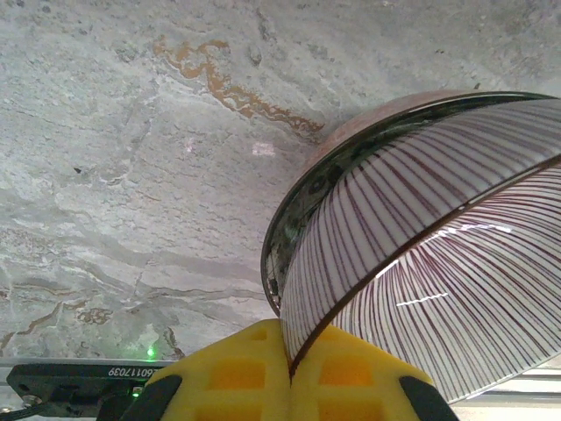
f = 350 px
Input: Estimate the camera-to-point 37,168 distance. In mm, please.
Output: 156 millimetres
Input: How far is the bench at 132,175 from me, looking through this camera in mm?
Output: 159 millimetres
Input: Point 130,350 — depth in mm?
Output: 249 millimetres
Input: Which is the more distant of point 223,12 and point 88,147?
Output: Point 88,147
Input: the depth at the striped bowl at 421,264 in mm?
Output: 137 millimetres
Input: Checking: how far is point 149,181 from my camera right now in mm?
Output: 161 millimetres
